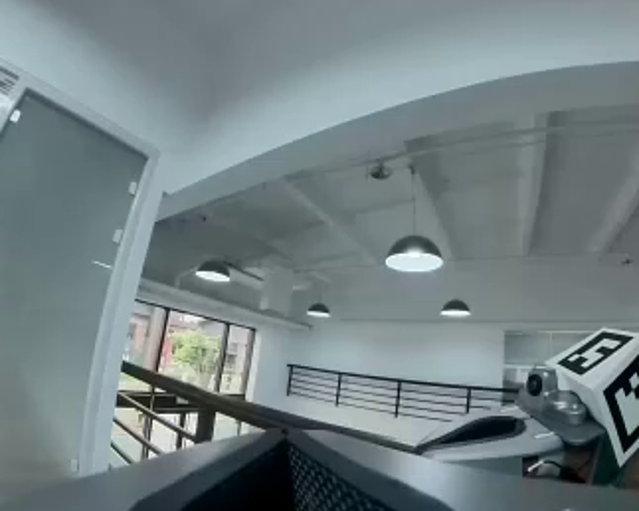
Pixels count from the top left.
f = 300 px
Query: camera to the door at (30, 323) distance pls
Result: 104 centimeters.
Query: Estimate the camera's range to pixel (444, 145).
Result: 304 centimeters.
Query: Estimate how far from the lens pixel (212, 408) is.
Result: 109 centimeters.
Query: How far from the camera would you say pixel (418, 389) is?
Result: 555 centimeters.
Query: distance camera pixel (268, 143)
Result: 139 centimeters.
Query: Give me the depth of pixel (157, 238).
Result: 435 centimeters.
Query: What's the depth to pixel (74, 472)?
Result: 104 centimeters.
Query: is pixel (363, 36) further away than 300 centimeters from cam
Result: No.
